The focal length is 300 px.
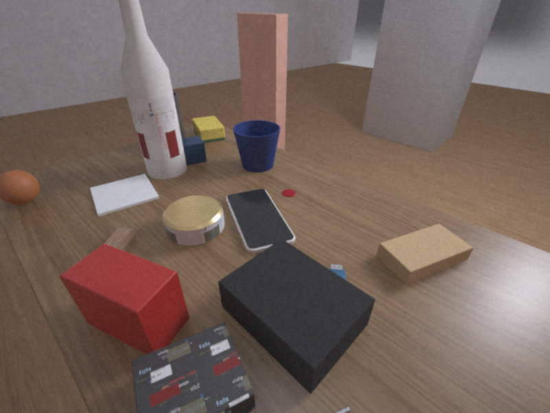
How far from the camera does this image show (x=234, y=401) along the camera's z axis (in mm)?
229

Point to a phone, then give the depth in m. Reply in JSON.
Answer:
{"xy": [258, 220], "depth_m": 0.449}

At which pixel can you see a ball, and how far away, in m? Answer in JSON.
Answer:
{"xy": [18, 187], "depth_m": 0.467}

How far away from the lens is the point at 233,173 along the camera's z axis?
0.589 m

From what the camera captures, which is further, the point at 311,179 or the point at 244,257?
the point at 311,179

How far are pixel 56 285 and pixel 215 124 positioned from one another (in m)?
0.486

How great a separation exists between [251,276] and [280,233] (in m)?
0.122

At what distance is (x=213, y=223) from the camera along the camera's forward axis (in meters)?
0.407

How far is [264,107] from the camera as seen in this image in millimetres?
1837

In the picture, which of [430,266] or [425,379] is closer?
[425,379]

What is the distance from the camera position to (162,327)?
0.910 ft

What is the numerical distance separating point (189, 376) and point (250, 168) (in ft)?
1.332

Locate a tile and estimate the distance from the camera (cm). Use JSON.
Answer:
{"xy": [123, 194], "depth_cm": 51.6}

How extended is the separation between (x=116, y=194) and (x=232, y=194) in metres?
0.203

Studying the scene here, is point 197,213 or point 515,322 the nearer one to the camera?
point 515,322

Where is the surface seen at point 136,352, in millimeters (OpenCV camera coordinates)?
(-136, 142, 289)

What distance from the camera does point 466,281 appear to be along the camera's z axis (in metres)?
0.363

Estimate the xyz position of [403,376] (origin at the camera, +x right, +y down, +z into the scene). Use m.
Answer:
(0.118, 0.156, 0.271)

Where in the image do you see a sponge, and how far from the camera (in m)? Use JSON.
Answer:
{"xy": [208, 129], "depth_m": 0.699}

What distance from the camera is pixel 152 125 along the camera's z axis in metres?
0.509

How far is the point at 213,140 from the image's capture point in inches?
28.24
